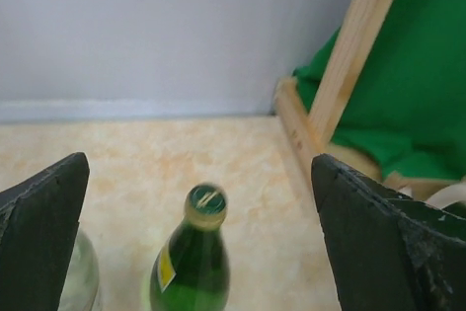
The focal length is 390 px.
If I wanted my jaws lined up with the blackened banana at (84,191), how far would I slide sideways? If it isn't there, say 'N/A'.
N/A

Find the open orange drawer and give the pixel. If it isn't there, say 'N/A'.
N/A

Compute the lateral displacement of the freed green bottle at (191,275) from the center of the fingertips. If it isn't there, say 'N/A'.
Left: 0.6 centimeters.

